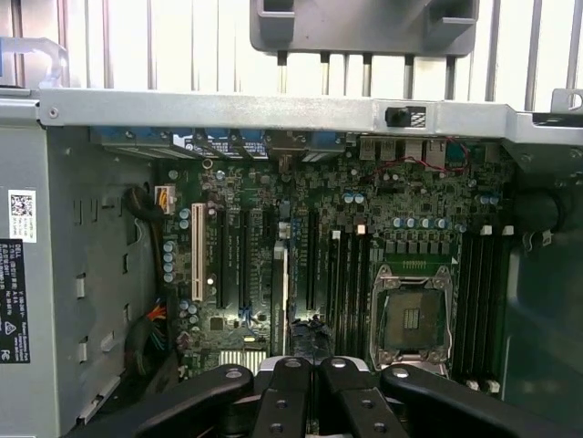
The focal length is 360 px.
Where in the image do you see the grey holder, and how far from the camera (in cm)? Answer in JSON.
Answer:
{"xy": [364, 23], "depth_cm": 32.7}

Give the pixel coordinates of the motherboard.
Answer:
[273,237]

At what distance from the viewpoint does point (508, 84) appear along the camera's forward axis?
0.342 m

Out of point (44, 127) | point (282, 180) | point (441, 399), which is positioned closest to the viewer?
point (441, 399)

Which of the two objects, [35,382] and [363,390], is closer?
[363,390]

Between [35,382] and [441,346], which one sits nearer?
[35,382]

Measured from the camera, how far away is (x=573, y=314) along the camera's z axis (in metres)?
0.263

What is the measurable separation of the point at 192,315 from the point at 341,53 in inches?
11.01

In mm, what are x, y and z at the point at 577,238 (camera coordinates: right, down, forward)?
(211, 11, 262)

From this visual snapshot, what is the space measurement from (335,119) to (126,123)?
0.327ft

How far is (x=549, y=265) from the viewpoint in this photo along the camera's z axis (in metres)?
0.290

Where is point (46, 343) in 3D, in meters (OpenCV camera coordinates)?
(-0.126, 0.062, 0.182)

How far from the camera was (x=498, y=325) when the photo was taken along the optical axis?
34.1 cm

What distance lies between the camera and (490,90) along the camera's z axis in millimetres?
342

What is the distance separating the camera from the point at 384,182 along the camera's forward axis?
0.323m

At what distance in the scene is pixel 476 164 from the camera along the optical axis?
1.071 feet

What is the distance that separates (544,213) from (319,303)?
20.5 centimetres

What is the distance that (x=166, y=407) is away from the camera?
0.268 ft

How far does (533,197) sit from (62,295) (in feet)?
1.163
